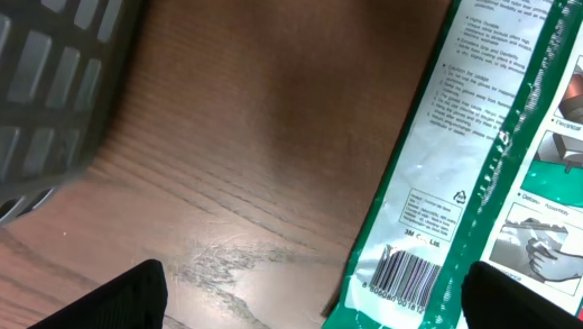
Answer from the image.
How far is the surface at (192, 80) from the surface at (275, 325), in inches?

6.5 in

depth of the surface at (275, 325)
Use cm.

23.7 cm

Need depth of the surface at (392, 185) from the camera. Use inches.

8.6 in

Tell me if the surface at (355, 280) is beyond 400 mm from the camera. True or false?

False

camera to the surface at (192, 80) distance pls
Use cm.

23.3 cm

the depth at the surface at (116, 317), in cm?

7.8 cm

